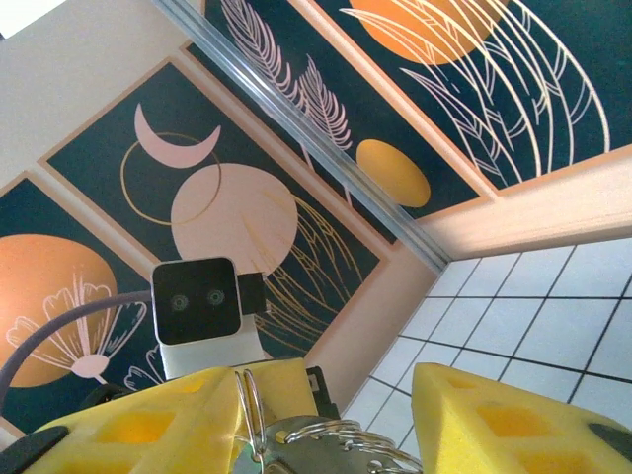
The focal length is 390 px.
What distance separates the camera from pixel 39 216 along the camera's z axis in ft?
2.269

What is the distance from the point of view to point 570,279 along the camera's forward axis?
51.7 centimetres

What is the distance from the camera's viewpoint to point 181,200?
30.21 inches

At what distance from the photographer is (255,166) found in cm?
81.9

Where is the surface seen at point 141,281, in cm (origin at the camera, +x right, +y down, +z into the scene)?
(-32.6, 7.6, 72.7)

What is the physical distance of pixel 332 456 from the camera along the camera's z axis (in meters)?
0.103

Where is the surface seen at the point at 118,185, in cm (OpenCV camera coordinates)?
(-37.6, -10.6, 73.7)

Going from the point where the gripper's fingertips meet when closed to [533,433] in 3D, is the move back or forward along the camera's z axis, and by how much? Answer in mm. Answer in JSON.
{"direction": "back", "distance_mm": 26}

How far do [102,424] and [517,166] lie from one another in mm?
606

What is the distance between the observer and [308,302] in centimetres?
80.9

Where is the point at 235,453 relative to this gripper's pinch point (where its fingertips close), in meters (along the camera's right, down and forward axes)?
(-0.024, 0.024, 0.013)

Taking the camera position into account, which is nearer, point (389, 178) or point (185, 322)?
point (185, 322)

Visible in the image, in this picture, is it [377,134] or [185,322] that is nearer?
[185,322]

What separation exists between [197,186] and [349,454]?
74.0cm

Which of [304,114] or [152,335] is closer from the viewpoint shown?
[152,335]

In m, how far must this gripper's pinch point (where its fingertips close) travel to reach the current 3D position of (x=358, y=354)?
0.752

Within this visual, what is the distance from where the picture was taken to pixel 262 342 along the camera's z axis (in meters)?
0.771

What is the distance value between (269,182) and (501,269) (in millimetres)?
477

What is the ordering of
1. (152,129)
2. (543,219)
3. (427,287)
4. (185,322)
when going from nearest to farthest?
(185,322) → (543,219) → (152,129) → (427,287)

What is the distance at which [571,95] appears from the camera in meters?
0.430

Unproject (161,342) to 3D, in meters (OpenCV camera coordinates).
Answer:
(-0.074, 0.049, 0.187)

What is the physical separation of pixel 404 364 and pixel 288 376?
2.021ft

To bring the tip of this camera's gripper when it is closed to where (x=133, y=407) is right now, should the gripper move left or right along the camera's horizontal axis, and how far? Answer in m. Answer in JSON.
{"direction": "left", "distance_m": 0.035}

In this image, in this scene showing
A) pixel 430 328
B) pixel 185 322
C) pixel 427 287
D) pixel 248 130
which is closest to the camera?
pixel 185 322

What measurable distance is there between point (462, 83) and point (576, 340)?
0.345 m

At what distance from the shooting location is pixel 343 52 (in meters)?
0.614

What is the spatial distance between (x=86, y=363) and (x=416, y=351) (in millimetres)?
585
